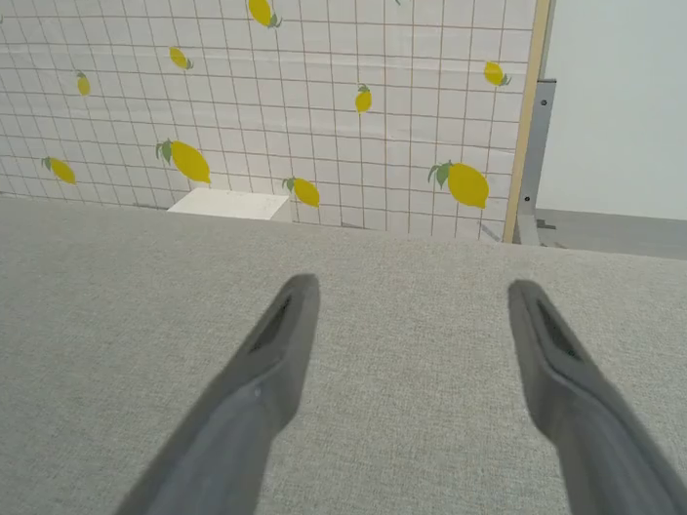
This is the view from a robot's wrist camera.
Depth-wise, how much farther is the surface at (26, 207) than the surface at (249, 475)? Approx. 0.470 m
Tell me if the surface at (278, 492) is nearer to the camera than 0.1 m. No
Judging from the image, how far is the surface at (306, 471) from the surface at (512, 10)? Approx. 0.760 m
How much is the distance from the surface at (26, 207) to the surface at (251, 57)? Approx. 0.501 m
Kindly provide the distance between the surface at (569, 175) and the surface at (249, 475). Approx. 1.109 m
